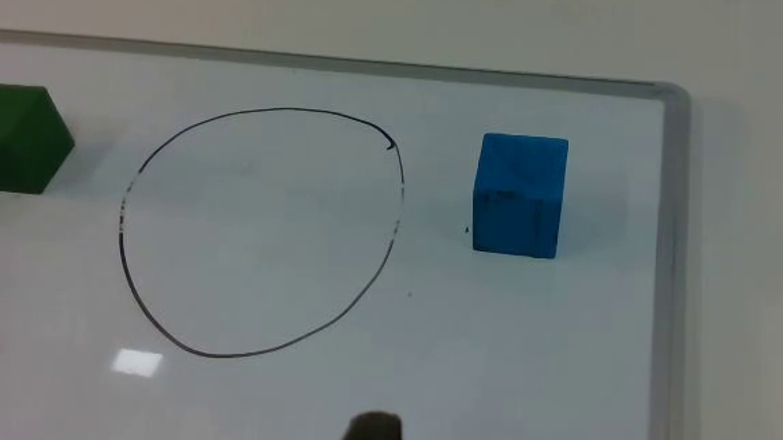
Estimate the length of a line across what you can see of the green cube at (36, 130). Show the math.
Physical span ≈ 6.7 cm
Edge pixels: (36, 86), (36, 193)
Span in pixels = 193 - 86 = 107 px
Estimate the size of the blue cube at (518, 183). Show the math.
Physical span ≈ 6.7 cm
Edge pixels: (511, 253), (524, 136)
Span in pixels = √((524 - 511)² + (253 - 136)²) = 118 px
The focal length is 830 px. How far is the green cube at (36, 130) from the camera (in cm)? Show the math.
Depth = focal length × physical span / span in pixels = 830 × 6.7 / 107 = 52.0 cm
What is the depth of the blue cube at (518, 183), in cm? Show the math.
Depth = focal length × physical span / span in pixels = 830 × 6.7 / 118 = 47.1 cm
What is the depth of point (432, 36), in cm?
63.6
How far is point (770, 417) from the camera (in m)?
0.41
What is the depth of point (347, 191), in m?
0.52
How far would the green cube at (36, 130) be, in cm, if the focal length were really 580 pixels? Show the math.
Depth = focal length × physical span / span in pixels = 580 × 6.7 / 107 = 36.3 cm
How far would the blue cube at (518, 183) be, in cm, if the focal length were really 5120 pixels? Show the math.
Depth = focal length × physical span / span in pixels = 5120 × 6.7 / 118 = 290.7 cm
